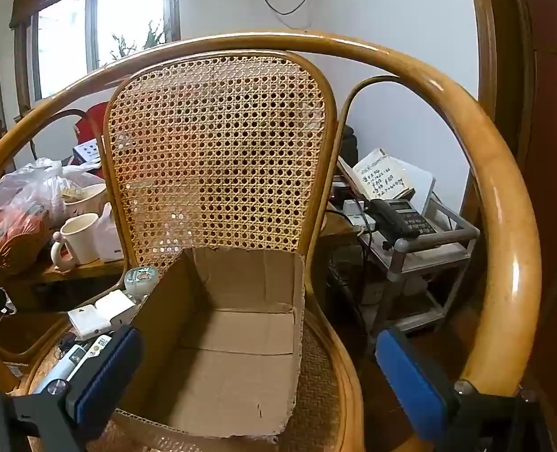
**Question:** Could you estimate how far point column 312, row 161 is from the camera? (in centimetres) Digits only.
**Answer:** 37.7

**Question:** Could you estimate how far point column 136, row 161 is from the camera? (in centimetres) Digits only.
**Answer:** 40.0

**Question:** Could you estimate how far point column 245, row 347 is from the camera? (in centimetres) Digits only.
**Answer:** 32.4

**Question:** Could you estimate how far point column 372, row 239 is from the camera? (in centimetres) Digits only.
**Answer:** 74.6

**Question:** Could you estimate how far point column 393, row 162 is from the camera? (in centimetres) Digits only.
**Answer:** 91.1

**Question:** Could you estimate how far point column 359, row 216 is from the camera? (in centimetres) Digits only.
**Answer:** 81.9

